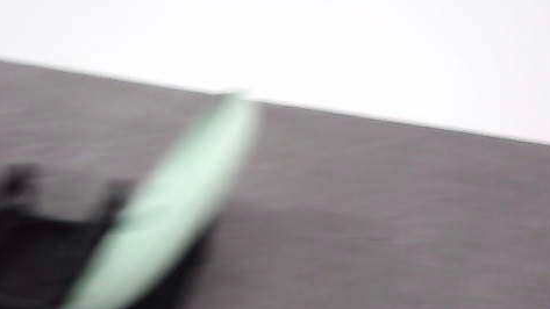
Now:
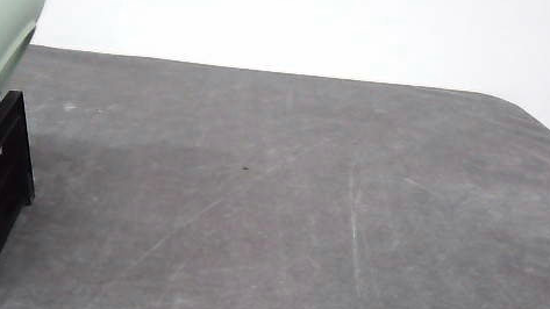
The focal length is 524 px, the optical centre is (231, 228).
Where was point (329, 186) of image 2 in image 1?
[456, 266]
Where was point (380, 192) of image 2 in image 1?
[505, 277]
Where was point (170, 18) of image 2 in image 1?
[330, 74]
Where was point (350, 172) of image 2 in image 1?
[479, 252]
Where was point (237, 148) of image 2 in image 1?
[376, 216]
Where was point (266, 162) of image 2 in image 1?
[401, 233]
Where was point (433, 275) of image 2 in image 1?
out of view
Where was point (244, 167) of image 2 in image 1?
[380, 238]
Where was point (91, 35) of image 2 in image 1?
[259, 86]
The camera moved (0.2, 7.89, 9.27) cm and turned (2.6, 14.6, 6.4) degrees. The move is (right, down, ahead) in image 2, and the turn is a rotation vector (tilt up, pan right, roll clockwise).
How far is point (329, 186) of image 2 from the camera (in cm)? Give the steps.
Match in image 1: (456, 266)
Lens distortion: small
Corrected for the turn = (456, 266) rotated by (-2.6, -14.6, -6.4) degrees = (315, 270)
Shift in y = 270 - 186 = 84 px
Pixels from centre = 270 - 228 = 42 px
Depth = (focal length × move down - pixels from centre × move ahead) / shift = (524 × 7.89 - 42 × 9.27) / 84 = (4134.36 - 389.34) / 84 = 3745.02 / 84 = 44.6 cm
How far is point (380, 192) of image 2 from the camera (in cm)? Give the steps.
Match in image 1: (505, 277)
Lens distortion: small
Corrected for the turn = (505, 277) rotated by (-2.6, -14.6, -6.4) degrees = (357, 274)
Shift in y = 274 - 192 = 82 px
Pixels from centre = 274 - 228 = 46 px
Depth = (focal length × move down - pixels from centre × move ahead) / shift = (524 × 7.89 - 46 × 9.27) / 82 = (4134.36 - 426.42) / 82 = 3707.94 / 82 = 45.2 cm
